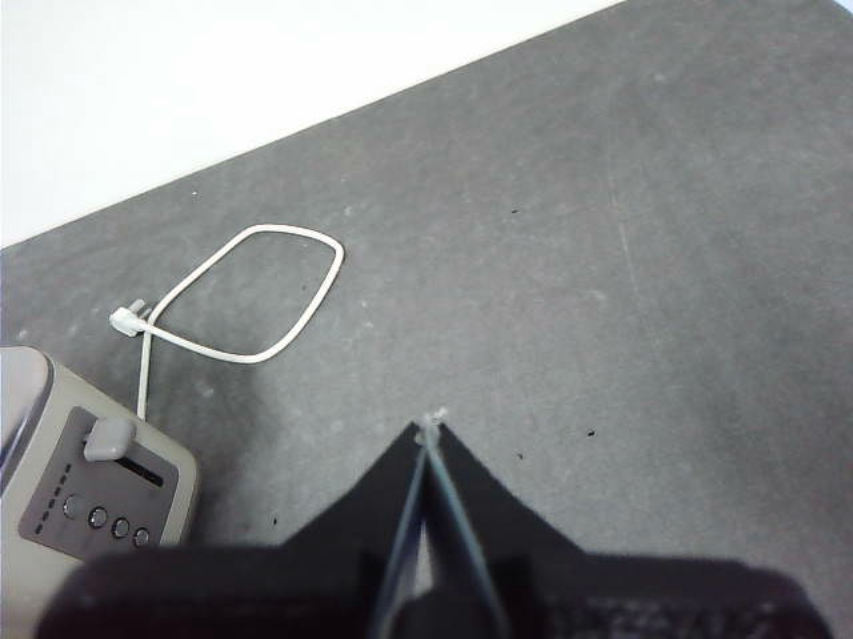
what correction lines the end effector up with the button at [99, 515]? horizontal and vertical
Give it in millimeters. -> left 211, down 180
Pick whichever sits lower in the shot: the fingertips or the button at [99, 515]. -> the button at [99, 515]
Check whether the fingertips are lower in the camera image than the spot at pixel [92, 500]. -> no
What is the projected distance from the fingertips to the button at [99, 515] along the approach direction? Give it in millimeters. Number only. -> 192
